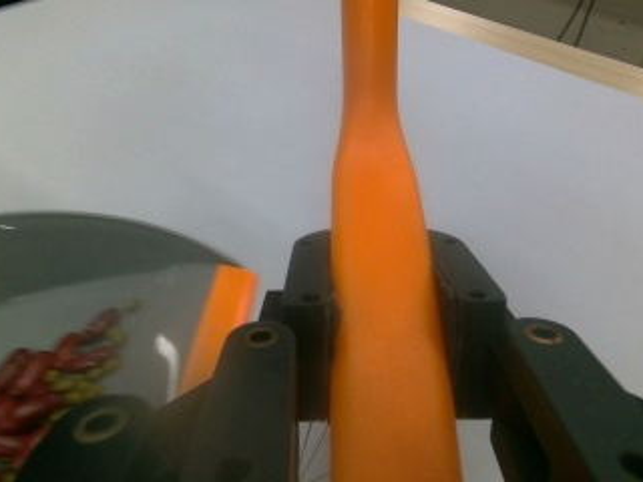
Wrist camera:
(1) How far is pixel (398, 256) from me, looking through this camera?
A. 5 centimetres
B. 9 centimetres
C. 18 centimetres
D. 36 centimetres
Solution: B
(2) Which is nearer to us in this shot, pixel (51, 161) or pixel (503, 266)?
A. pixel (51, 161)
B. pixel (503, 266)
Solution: B
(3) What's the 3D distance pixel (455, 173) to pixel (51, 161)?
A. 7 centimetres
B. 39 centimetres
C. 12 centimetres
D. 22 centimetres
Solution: D
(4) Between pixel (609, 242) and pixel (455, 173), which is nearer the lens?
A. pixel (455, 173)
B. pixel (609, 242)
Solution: B
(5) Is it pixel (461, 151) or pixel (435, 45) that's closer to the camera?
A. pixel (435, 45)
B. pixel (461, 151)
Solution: B
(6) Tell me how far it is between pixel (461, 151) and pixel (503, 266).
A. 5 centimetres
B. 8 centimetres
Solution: B
